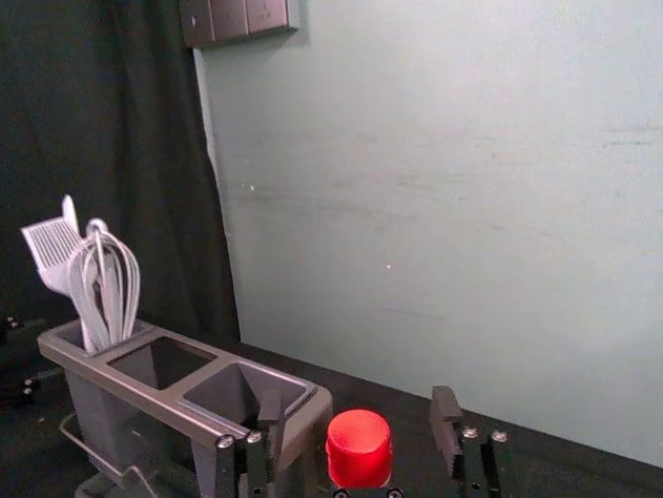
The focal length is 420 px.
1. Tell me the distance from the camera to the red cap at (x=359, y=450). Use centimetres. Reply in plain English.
Close to 18.0 centimetres.
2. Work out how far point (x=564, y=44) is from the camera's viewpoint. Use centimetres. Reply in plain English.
I'd say 56.3 centimetres.
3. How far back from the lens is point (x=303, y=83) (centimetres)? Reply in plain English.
Estimated at 77.8 centimetres.
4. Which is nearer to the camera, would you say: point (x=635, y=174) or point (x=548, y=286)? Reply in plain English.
Pretty sure it's point (x=635, y=174).
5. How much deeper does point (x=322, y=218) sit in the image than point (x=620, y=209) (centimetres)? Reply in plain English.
Just about 25.8 centimetres.
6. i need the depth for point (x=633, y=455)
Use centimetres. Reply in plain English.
The depth is 66.9 centimetres.
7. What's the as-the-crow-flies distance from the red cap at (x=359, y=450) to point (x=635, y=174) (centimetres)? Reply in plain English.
About 59.0 centimetres, straight-line.
